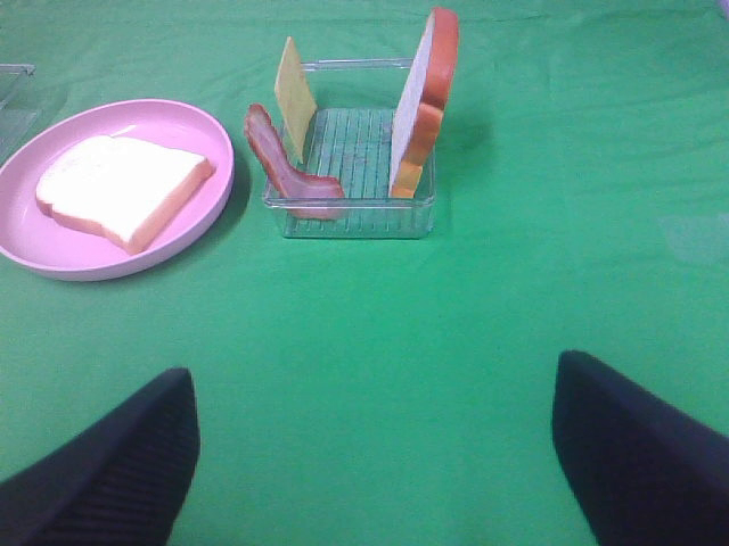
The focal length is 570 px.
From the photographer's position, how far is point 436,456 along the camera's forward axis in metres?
0.347

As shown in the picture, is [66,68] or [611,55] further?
[66,68]

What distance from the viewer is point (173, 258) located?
1.516ft

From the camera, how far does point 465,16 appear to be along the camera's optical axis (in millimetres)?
668

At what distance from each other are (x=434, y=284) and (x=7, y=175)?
1.251 feet

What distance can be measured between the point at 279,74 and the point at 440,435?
1.044ft

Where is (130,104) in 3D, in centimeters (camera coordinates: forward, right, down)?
(55.2, -22.5, -14.3)

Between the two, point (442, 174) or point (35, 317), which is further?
point (442, 174)

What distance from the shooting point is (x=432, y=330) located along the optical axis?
40.3cm

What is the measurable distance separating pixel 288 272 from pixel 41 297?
19.1 cm

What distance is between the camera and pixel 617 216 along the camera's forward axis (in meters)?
0.459

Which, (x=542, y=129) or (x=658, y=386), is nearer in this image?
(x=658, y=386)

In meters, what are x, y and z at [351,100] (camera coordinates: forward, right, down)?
(0.580, -0.013, -0.155)

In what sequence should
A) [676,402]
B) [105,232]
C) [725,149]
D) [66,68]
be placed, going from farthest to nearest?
1. [66,68]
2. [725,149]
3. [105,232]
4. [676,402]

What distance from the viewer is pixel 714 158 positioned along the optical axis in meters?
0.494

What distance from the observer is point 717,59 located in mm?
586

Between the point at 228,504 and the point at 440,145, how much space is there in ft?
1.140

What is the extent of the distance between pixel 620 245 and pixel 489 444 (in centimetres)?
19.5

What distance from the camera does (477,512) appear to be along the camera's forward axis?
32.5cm

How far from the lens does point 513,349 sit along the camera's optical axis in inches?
15.31

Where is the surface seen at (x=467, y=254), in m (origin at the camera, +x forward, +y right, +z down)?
(0.445, 0.081, 0.001)

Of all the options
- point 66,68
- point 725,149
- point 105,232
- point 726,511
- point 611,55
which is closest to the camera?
point 726,511

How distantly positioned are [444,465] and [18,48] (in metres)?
0.680
